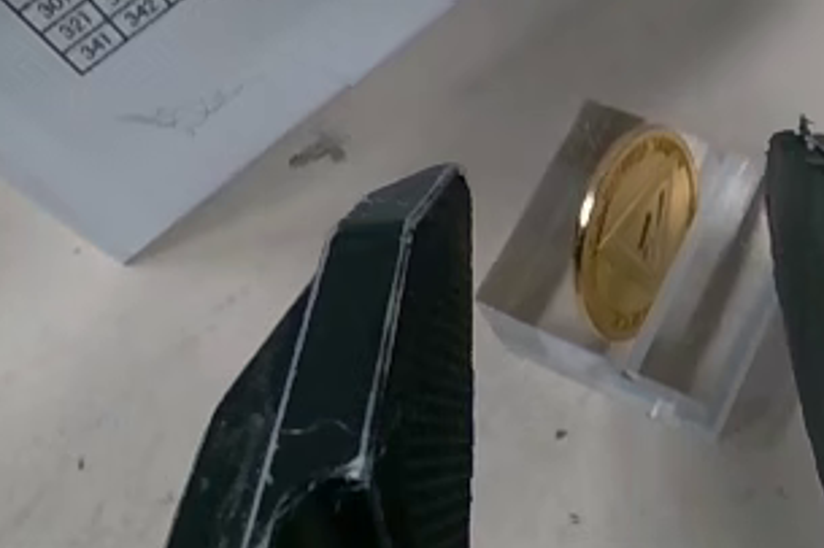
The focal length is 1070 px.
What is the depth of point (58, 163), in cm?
12.9
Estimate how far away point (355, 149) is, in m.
0.144
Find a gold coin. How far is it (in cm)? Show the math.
Pixel: (641, 201)
Edge pixels: (589, 316), (671, 134)
Size in the image = √((671 − 589)² + (316 − 134)²) = 200 px
Real size ≈ 2.2 cm
Depth = focal length × real size / size in the image = 1070 × 2.2 / 200 = 11.8 cm
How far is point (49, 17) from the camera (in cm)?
11.7
